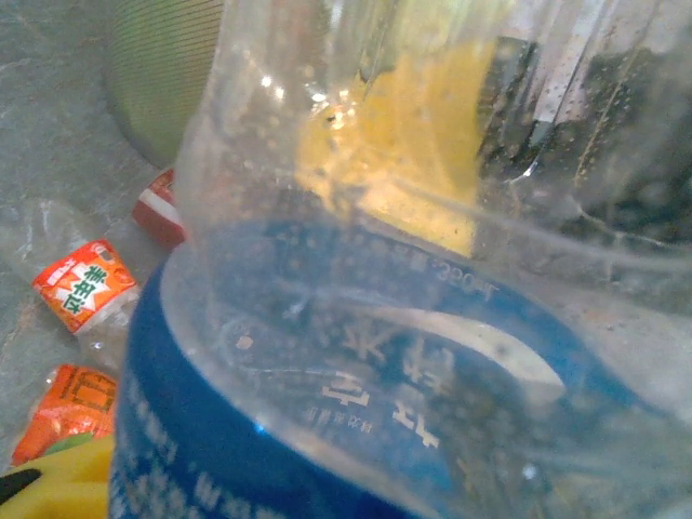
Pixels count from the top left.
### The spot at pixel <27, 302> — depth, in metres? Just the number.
0.300

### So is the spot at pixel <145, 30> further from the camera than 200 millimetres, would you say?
Yep.

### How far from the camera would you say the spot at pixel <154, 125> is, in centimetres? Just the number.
35.8

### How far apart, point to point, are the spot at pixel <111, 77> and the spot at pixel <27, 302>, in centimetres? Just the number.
20.1

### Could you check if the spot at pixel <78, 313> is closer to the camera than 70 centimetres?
Yep.

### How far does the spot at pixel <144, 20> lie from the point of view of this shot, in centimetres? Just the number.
29.0

